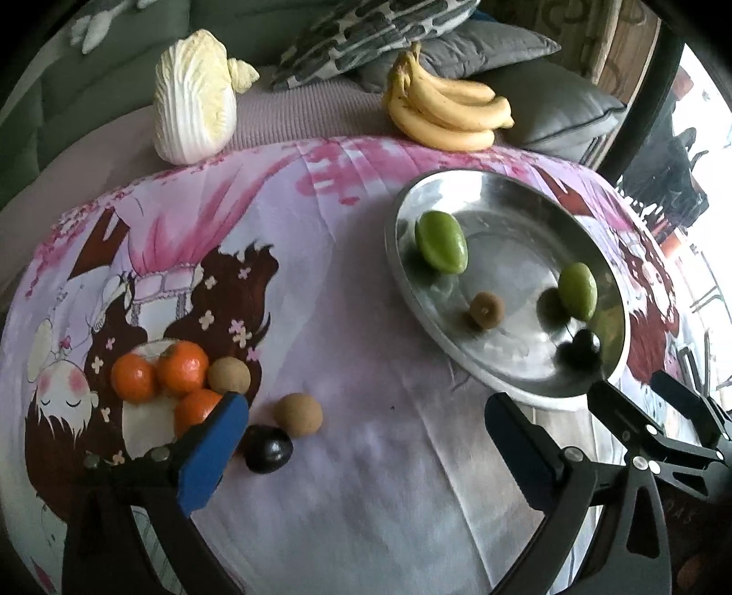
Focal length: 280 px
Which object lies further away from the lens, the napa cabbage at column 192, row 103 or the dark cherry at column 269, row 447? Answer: The napa cabbage
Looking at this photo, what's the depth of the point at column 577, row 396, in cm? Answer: 13.8 centimetres
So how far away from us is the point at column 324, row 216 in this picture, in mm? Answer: 229 millimetres
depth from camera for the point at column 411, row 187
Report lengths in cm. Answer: 21.8 centimetres
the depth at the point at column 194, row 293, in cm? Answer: 19.0 centimetres
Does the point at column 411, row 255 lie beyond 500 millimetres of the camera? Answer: Nope
